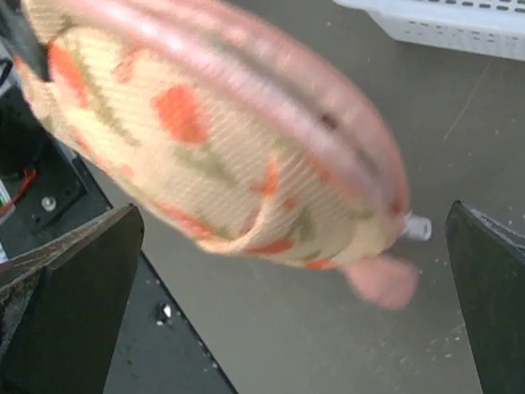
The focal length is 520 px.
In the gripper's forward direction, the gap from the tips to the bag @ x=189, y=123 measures 30 millimeters.
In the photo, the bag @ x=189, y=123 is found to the left of the gripper.
